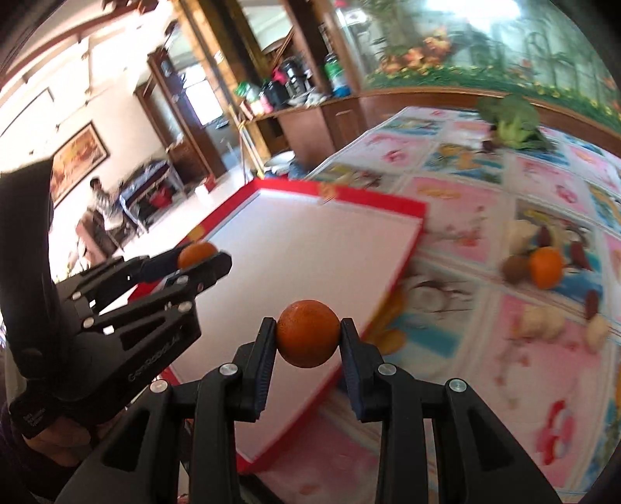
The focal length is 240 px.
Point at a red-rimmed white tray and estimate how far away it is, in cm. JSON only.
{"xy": [341, 252], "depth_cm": 21.3}
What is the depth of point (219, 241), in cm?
28.5
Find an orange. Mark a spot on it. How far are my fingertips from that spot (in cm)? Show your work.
Where the fingertips would meet: pixel (309, 328), depth ~ 12.9 cm
Orange: pixel (307, 328), depth ~ 10.1 cm
Ahead = object depth - fingertip depth = 10.1 - 12.9 = -2.8 cm
Right of the fingertips ~ -0.1 cm
Down from the fingertips ~ -0.8 cm
Distance = sqrt(ahead**2 + right**2 + down**2) = sqrt((-2.8)**2 + (-0.1)**2 + (-0.8)**2) = 2.9 cm
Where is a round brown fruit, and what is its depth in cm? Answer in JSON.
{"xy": [195, 252], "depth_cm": 13.1}
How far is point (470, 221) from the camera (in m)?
0.192
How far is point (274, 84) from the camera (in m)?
1.241
